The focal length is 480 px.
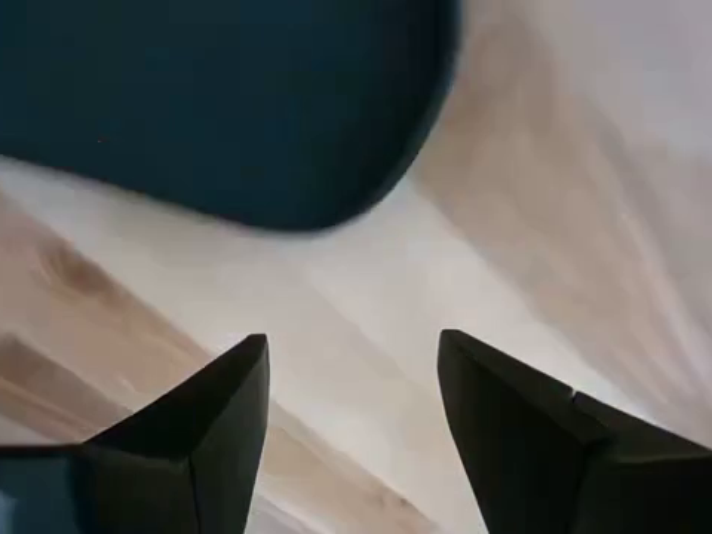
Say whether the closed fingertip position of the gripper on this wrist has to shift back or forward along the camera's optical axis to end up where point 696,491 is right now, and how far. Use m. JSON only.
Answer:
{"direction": "back", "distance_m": 0.064}

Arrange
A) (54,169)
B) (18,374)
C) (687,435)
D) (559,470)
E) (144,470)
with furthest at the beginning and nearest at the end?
(687,435)
(18,374)
(54,169)
(559,470)
(144,470)

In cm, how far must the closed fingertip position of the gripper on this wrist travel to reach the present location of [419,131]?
6.3

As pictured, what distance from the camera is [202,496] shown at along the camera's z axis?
59mm

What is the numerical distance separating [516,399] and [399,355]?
0.358ft

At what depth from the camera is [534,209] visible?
0.522 ft

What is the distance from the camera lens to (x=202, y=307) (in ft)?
0.532

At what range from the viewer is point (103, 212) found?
142 millimetres

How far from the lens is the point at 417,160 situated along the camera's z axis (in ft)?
0.482

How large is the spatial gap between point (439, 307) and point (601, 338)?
0.066 m

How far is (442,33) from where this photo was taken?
121mm

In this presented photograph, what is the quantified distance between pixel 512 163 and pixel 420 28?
5.2 cm

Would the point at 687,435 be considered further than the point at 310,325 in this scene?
Yes

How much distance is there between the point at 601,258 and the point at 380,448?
0.375ft

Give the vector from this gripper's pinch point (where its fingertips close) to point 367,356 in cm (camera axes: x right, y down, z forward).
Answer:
(0.3, 1.3, 7.1)

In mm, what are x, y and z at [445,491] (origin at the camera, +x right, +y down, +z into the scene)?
(41, 104, 224)

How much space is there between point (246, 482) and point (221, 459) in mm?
20

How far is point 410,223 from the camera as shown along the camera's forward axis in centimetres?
15.6

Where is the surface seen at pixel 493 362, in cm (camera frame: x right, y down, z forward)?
(2.4, 1.7, 8.9)

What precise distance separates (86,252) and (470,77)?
0.128 metres

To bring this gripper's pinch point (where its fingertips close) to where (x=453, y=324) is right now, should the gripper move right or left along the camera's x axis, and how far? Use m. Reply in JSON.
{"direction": "right", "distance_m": 0.034}

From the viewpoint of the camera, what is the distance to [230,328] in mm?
167

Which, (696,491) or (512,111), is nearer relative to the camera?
(696,491)

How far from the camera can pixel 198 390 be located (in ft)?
0.241

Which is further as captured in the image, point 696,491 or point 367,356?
point 367,356

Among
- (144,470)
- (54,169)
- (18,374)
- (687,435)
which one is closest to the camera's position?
(144,470)

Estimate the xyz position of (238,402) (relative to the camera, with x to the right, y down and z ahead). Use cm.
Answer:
(-1.9, 2.2, 7.5)
